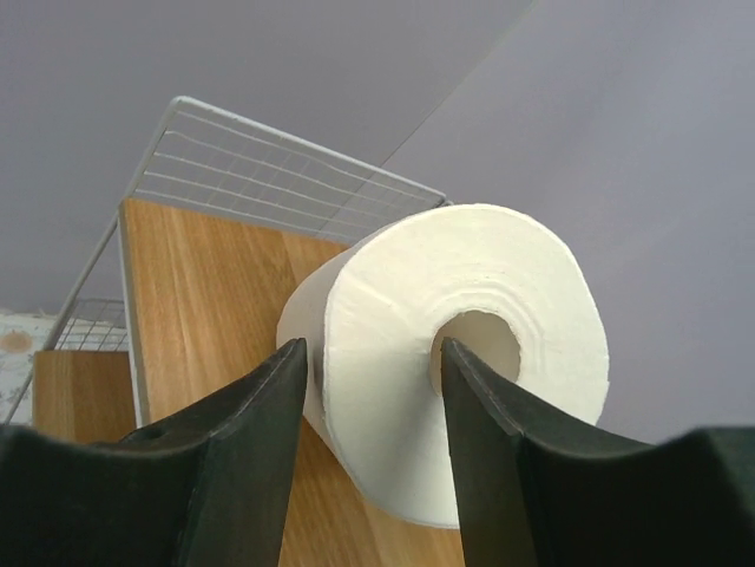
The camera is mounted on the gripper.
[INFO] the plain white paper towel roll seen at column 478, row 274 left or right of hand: Right.
